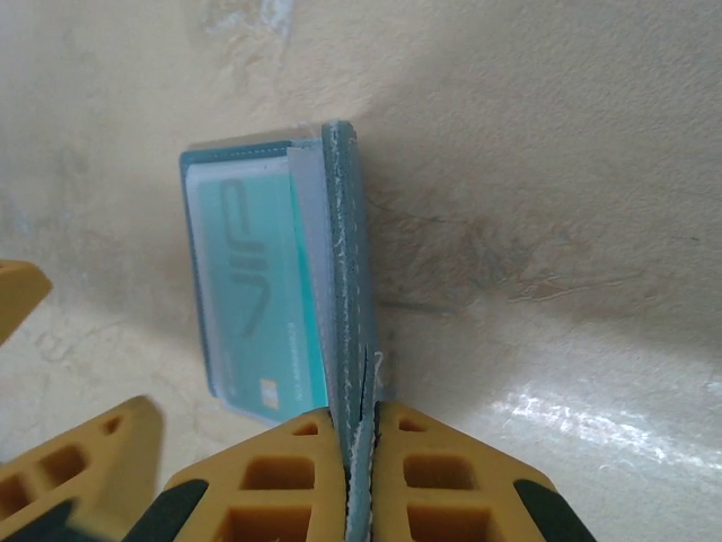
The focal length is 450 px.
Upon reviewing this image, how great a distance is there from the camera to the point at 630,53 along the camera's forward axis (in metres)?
0.098

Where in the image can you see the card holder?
[341,226]

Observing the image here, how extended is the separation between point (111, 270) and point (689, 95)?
9.45 inches

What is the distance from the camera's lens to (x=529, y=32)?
0.107 meters

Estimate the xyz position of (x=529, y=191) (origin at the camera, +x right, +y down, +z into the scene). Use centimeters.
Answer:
(4.4, -2.0, 11.4)

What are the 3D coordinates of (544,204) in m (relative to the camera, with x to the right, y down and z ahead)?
(0.048, -0.016, 0.113)

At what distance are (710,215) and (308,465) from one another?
3.88 inches

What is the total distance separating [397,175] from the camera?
0.133 metres

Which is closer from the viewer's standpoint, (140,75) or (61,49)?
(140,75)

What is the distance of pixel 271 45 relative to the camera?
147 mm

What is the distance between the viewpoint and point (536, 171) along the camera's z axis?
0.113m

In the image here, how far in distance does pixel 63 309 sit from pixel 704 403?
0.301m

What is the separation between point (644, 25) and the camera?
95mm

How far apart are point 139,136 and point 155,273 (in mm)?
62

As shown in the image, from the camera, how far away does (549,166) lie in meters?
0.111

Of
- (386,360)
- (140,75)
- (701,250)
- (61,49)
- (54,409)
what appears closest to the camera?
(701,250)

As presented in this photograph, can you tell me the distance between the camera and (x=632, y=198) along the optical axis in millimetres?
103

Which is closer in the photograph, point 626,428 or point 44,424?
point 626,428
